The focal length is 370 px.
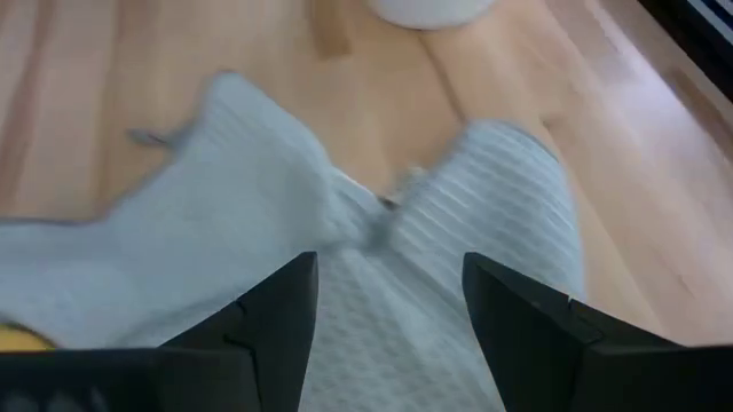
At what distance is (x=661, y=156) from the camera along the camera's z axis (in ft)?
0.629

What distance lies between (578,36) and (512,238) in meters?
0.163

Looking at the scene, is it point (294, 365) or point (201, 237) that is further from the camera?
point (201, 237)

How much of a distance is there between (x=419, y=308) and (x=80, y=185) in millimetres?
216

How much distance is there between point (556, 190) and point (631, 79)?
0.108 m

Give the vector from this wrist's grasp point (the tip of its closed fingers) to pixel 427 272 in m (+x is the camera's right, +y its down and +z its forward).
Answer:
(0.016, 0.010, 0.047)

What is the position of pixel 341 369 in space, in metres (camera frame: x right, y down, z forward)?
(-0.009, 0.064, 0.144)

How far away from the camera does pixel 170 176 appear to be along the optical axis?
193mm

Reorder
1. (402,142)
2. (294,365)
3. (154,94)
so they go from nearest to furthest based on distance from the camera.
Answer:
(294,365) < (402,142) < (154,94)

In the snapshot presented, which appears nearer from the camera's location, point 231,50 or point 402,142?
point 402,142

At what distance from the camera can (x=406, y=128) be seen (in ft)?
0.716

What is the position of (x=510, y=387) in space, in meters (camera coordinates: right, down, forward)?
(0.032, 0.040, 0.081)

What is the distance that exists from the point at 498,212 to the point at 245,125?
0.438 ft

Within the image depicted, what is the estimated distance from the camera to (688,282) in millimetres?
164

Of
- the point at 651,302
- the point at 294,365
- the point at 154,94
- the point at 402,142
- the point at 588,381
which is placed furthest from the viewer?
the point at 154,94

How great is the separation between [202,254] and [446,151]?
0.447ft

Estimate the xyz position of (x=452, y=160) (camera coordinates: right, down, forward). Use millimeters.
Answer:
(40, -20, 168)

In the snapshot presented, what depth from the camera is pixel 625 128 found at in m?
0.201

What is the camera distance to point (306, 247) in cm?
16.5

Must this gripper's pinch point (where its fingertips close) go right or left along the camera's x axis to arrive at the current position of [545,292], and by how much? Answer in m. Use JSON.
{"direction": "right", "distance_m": 0.027}

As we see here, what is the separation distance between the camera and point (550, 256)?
15.4cm

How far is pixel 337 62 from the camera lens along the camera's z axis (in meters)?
0.248

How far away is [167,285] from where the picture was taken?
0.167 metres

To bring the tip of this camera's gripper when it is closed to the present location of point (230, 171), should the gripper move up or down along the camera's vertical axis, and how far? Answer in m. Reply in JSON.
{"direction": "up", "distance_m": 0.036}

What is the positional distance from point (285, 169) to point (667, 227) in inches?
7.28

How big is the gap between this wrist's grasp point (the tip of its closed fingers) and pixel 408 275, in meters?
0.049
